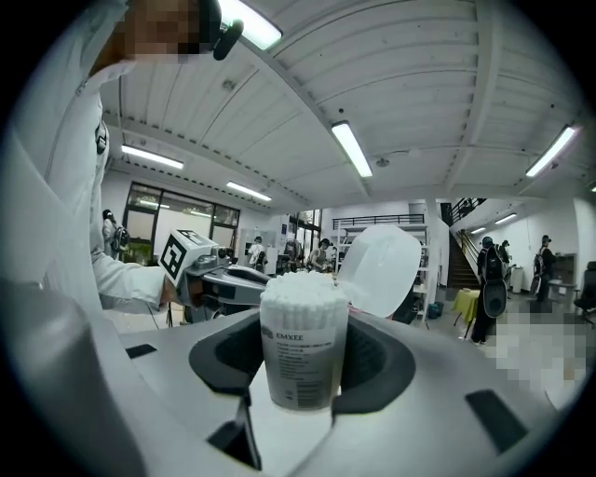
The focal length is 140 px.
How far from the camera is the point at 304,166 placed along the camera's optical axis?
9.419 ft

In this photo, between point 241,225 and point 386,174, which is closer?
point 386,174

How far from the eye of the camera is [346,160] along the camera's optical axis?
2282mm

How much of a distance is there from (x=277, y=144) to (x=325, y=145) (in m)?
0.845

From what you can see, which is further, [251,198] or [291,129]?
[251,198]

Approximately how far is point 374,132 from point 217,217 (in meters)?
5.178

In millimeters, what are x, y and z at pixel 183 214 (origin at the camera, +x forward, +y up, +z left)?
(3808, 866, 3841)

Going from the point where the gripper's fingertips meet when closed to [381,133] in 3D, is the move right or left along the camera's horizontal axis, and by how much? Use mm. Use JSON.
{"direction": "right", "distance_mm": 1226}

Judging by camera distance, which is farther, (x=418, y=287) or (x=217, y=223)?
(x=217, y=223)

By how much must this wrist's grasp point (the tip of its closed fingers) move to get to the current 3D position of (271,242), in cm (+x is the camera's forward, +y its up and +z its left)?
(572.4, -0.9, 125.1)

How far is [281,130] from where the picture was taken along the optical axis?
1902 mm

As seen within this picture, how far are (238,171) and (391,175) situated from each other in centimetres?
346.6

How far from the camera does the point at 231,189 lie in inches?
167.48

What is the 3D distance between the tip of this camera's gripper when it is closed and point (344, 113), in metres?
2.321

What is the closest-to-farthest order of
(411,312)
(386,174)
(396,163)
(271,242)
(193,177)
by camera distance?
(411,312)
(396,163)
(386,174)
(193,177)
(271,242)

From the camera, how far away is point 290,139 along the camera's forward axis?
82.48 inches

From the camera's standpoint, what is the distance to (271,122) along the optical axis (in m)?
1.732

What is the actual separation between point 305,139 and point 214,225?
4.231m

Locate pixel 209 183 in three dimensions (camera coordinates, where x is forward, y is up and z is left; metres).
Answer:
(3.829, 1.807, 2.918)

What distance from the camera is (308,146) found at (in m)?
2.242

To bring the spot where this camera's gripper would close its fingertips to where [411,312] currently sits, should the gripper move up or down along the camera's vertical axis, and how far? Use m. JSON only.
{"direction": "down", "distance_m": 0.845}

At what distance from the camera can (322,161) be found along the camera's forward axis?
2637mm

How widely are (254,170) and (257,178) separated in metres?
0.227

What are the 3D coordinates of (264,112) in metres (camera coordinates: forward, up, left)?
(1.538, 1.800, 0.524)

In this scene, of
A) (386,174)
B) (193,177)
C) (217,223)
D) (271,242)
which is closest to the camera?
(386,174)

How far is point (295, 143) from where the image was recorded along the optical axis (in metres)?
2.200

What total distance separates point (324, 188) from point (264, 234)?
2960 mm
